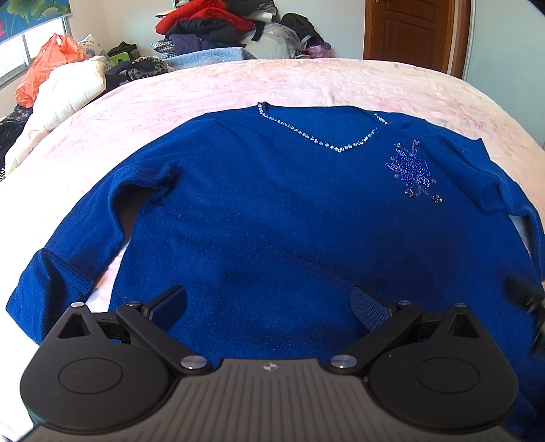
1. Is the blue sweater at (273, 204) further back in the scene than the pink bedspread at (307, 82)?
no
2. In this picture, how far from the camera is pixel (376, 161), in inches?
approx. 10.5 inches
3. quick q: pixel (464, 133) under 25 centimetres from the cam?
no
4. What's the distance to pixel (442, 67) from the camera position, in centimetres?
approx. 174.2 centimetres
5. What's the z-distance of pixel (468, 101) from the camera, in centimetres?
approx. 42.5 centimetres
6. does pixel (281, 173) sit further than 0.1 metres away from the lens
yes
